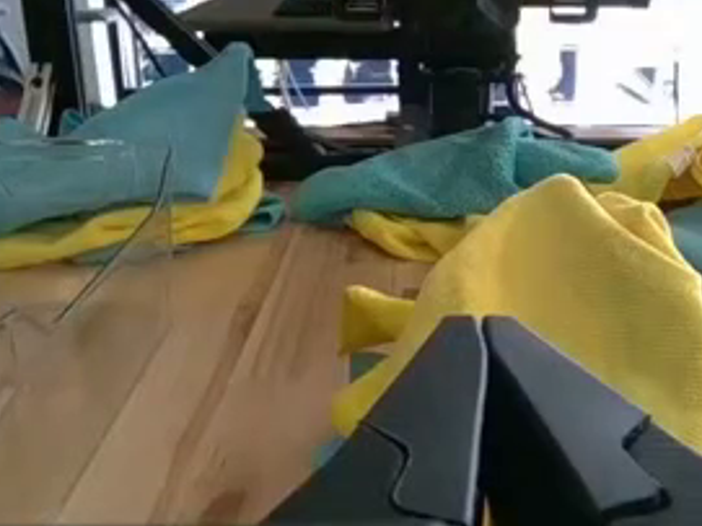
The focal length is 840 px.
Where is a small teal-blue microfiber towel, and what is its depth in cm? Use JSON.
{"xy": [22, 190], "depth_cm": 59.7}
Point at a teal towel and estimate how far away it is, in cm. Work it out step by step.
Position in the image: (441, 180)
Edges: (298, 219), (576, 145)
Size in pixels = √((576 − 298)² + (219 − 145)²) = 288 px
Physical size ≈ 22.5 cm
Depth = focal length × physical size / size in pixels = 840 × 22.5 / 288 = 65.6 cm
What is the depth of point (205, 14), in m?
1.345
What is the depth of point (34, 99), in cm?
72.8
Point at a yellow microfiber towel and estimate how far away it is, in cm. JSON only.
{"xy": [568, 263], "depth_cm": 34.7}
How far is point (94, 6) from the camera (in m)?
0.769
